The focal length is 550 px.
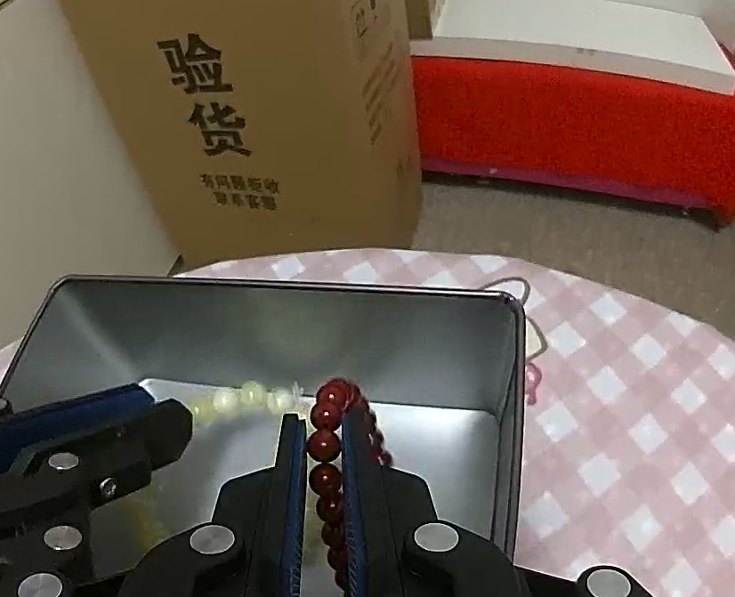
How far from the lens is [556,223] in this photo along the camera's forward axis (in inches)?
46.96

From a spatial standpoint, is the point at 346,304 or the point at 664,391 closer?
the point at 346,304

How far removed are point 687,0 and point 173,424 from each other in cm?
142.5

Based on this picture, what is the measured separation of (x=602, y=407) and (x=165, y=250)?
1.063 metres

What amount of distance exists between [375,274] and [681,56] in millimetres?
1047

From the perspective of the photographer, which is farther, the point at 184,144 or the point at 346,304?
the point at 184,144

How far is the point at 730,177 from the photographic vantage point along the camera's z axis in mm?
983

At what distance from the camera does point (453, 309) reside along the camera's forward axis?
0.140 m

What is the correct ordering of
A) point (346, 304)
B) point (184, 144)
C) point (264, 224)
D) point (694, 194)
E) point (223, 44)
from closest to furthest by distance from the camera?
point (346, 304) < point (223, 44) < point (184, 144) < point (264, 224) < point (694, 194)

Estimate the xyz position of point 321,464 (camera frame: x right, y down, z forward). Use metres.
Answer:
(-0.010, 0.039, 0.124)

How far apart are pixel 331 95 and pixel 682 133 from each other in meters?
0.732

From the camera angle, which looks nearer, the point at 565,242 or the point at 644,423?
the point at 644,423

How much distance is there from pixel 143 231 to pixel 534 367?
97.6 centimetres

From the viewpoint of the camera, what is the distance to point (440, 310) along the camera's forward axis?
0.142 meters

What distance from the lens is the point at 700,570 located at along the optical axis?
14.0 centimetres

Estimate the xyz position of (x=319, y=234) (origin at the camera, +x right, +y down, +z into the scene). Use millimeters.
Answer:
(-84, -111, 949)

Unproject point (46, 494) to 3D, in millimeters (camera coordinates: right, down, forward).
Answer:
(-60, 38, 87)

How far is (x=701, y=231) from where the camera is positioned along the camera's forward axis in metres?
1.123

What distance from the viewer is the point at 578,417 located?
0.593 ft

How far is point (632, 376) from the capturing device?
7.35 inches

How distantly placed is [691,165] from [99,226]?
1.182 m

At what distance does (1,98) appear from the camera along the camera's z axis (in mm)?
626

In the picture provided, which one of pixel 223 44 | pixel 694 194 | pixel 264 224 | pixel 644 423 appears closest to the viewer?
pixel 644 423
